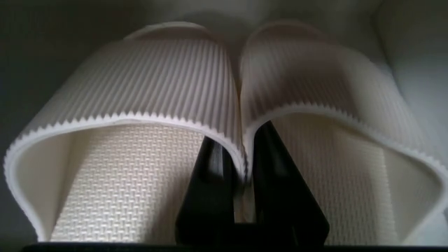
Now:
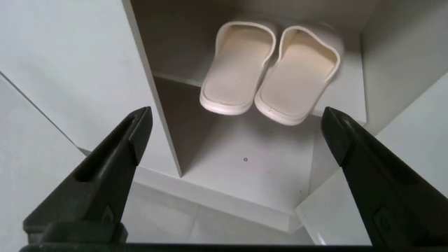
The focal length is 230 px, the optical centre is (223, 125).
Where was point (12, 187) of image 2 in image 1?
out of view
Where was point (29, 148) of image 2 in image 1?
out of view
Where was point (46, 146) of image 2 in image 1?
out of view
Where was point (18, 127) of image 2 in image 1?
out of view
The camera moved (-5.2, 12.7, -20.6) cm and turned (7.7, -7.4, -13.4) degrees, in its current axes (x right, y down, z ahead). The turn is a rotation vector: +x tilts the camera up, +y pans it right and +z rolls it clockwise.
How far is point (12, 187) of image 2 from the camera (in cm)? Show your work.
Match in image 1: out of view, so can't triangulate
Depth by eye: about 55.2 cm
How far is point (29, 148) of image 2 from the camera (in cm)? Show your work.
Match in image 1: out of view, so can't triangulate
Depth by eye: about 61.8 cm
